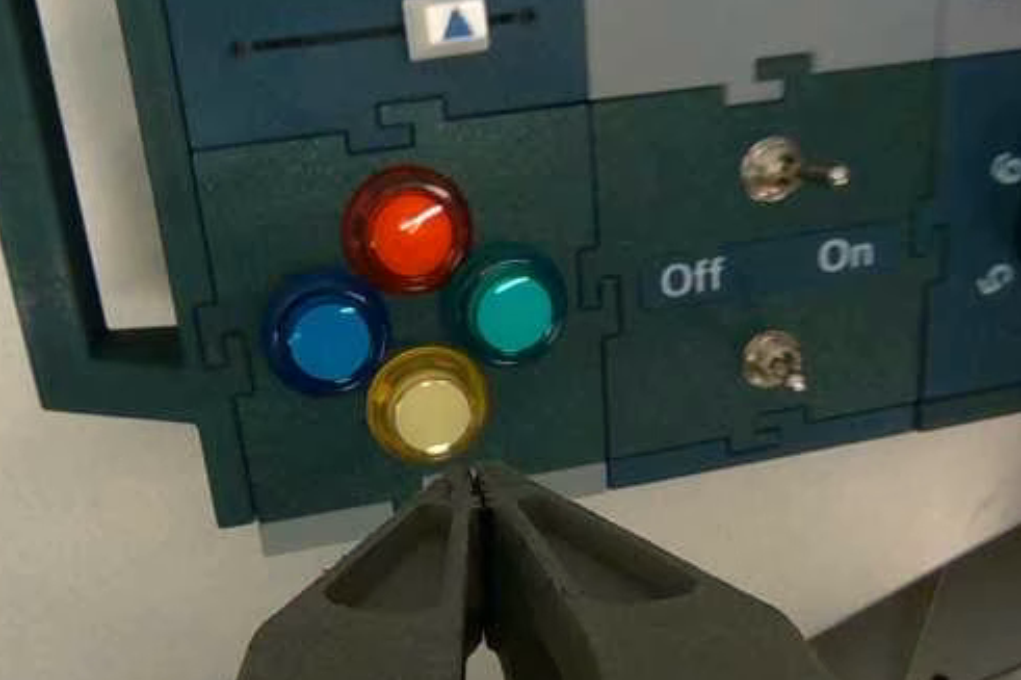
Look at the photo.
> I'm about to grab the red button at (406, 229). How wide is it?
1.2 inches.
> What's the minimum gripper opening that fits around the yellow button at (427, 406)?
1.3 inches.
